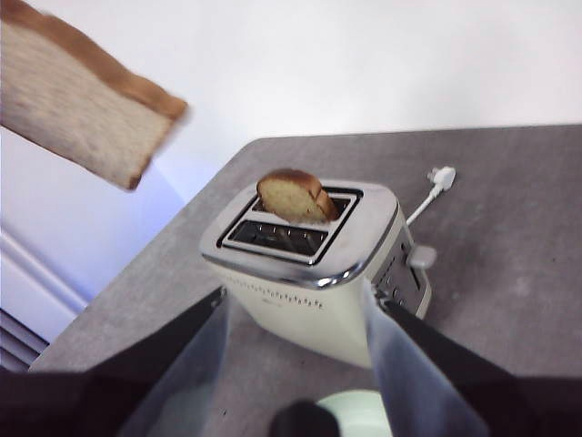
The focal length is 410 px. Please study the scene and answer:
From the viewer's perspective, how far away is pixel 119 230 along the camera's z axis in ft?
5.294

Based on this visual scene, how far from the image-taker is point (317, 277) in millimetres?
402

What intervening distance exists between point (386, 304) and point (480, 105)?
0.740 m

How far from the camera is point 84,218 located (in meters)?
1.512

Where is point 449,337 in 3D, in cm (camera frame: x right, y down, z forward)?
(18.2, 14.5, 49.6)

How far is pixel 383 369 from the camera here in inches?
4.41

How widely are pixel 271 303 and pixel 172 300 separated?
0.358m

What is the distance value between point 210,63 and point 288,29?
0.291 m

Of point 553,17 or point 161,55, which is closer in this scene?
point 553,17

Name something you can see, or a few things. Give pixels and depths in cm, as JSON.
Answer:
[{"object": "plug", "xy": [440, 177], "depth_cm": 67.6}]

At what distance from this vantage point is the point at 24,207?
136.7 centimetres

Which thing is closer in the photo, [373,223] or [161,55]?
[373,223]

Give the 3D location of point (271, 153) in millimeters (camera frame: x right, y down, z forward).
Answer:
(-71, -167, 1074)

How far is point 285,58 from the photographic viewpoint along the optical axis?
36.26 inches

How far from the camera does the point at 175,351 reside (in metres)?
0.087

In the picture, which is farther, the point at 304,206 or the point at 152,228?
the point at 152,228

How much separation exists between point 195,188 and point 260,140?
0.596 m

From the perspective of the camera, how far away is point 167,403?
8.2cm
